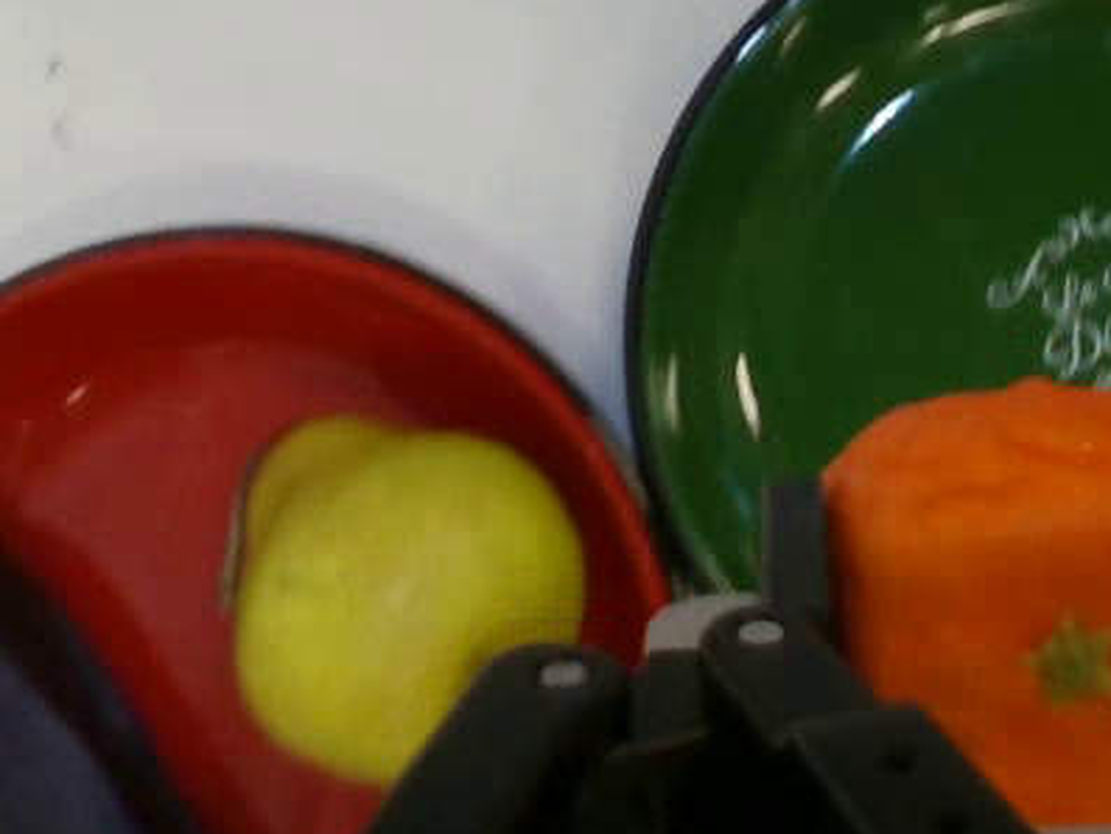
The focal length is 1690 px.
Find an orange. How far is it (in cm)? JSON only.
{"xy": [1076, 600], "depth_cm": 15.6}
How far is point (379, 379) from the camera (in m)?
0.428
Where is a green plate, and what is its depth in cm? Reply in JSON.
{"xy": [964, 239], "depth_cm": 41.2}
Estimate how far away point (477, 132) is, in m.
0.443
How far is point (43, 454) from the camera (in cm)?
44.3
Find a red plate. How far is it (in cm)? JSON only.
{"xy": [68, 429], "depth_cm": 44.3}
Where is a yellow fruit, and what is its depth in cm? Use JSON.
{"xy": [404, 586], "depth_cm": 35.7}
